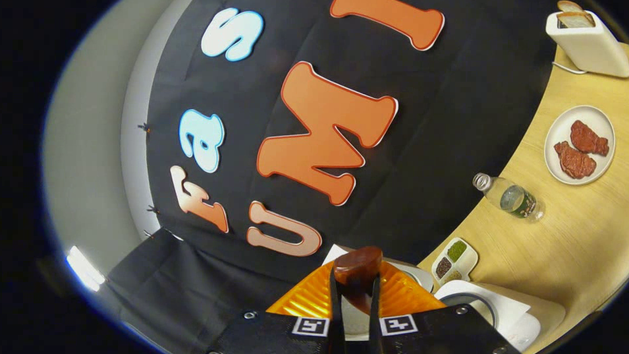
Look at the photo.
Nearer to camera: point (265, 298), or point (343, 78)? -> point (343, 78)
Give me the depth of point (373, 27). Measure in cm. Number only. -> 39.5
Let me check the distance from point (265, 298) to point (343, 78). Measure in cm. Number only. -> 101.1
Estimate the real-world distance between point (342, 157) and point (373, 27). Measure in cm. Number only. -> 41.5
